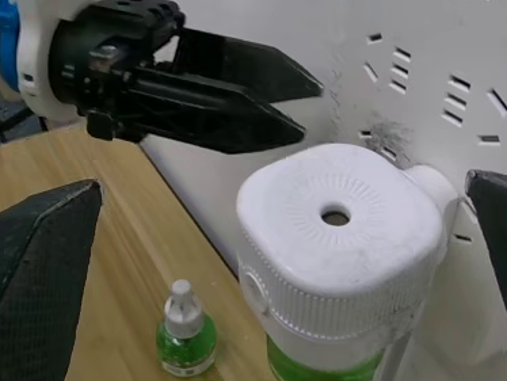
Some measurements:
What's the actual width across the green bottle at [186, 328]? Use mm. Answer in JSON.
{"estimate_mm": 40}
